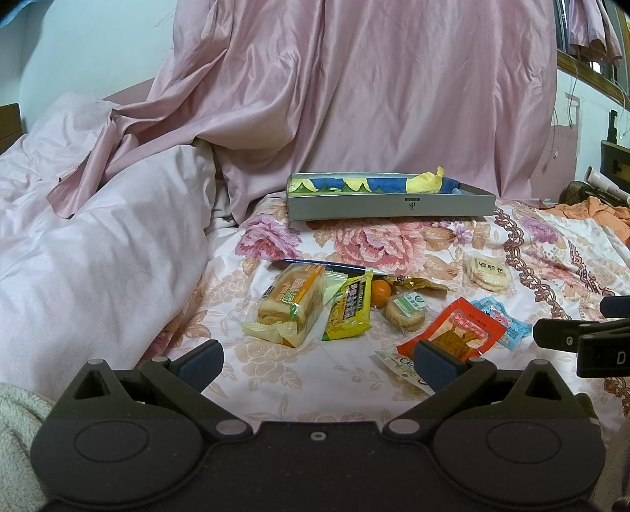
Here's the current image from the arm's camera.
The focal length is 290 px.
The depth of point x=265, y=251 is 45 centimeters.
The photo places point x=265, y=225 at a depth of 46 centimeters.
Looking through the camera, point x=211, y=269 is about 42 centimeters away.
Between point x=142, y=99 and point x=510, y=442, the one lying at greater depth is point x=142, y=99.
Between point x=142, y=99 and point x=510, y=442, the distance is 98 centimeters.
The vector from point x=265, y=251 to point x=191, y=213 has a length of 13 centimeters.
